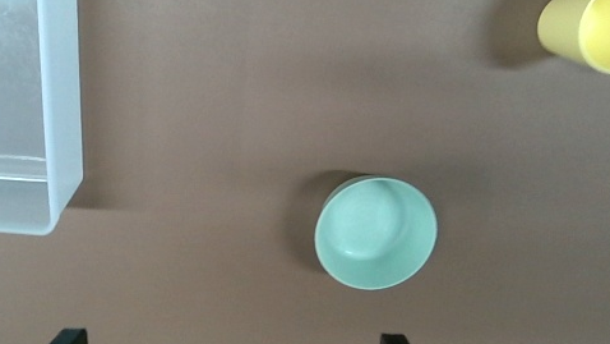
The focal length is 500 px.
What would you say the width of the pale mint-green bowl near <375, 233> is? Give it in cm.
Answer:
About 12.0 cm, judging by the image.
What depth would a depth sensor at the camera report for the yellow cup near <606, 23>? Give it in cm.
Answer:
44.8 cm.
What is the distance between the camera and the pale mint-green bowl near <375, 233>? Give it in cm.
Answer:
52.7 cm.
